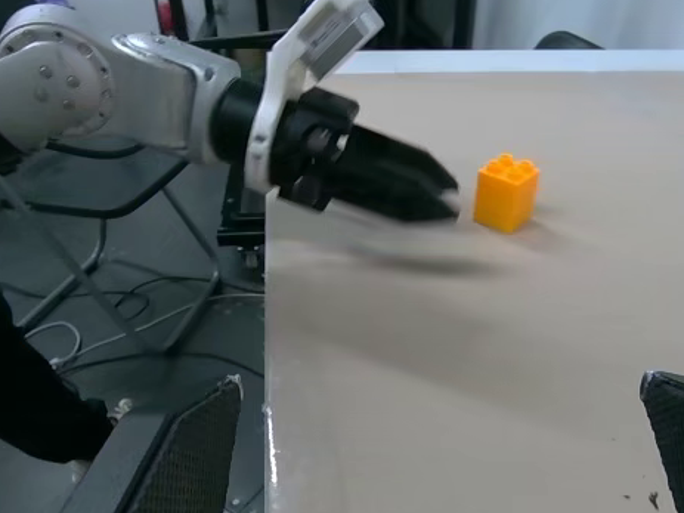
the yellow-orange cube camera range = 36.7 centimetres
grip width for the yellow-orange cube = 3.9 centimetres
